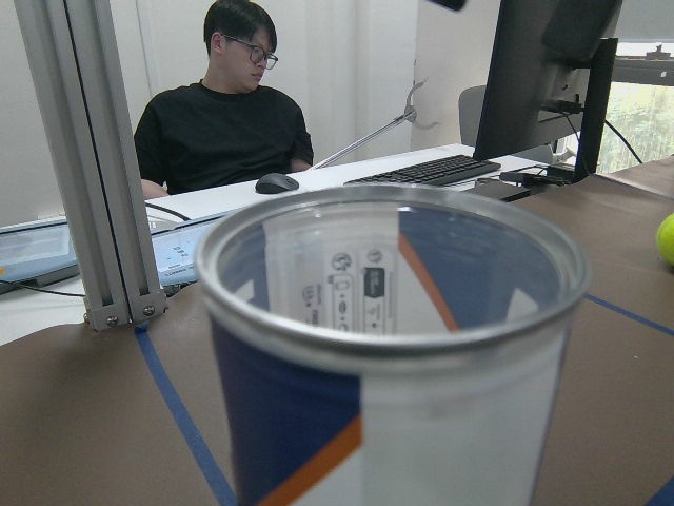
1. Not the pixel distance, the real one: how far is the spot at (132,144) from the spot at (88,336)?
17.5 cm.
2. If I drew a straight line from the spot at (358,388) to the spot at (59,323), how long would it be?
65.7 cm.
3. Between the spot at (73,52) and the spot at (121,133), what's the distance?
6.6 cm.
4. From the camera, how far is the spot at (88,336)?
43.7 cm.
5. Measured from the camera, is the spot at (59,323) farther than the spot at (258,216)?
Yes.
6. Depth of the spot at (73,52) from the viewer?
36.1 cm.
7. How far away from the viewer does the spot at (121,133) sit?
39.7 cm.
